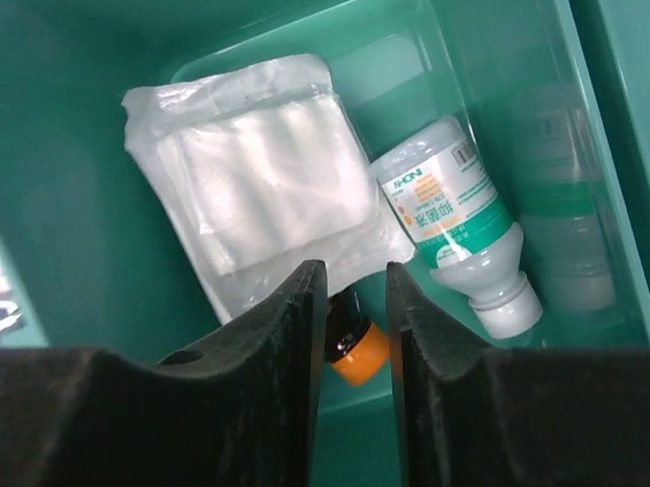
**Question:** Lateral offset direction of the white bottle @ (x=441, y=192) relative to the TCP: left or right?
**Answer:** Hmm, right.

